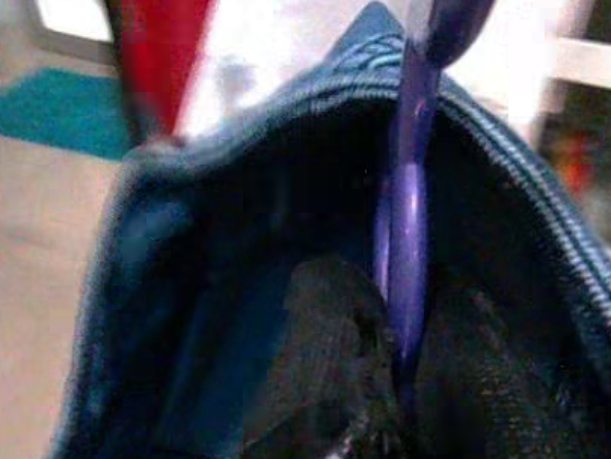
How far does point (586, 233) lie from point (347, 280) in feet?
0.105

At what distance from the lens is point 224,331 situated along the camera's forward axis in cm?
12.5

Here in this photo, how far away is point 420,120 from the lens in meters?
0.081

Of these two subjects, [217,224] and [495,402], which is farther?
[217,224]

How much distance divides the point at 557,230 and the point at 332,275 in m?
0.030

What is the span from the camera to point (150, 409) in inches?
4.69

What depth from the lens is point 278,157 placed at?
0.329 feet

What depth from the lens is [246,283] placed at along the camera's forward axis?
0.123 m

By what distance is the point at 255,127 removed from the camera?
95 mm

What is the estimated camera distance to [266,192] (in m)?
0.107

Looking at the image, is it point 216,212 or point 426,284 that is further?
point 216,212

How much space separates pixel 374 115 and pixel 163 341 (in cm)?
5.9

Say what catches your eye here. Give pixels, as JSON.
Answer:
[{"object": "purple hanger", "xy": [415, 94]}]

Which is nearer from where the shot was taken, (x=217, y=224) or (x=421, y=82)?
(x=421, y=82)

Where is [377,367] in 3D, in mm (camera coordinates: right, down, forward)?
(8, 15, 65)

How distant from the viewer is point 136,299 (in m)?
0.105

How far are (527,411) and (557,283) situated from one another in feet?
0.090

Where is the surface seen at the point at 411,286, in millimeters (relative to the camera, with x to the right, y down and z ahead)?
(14, 7, 79)
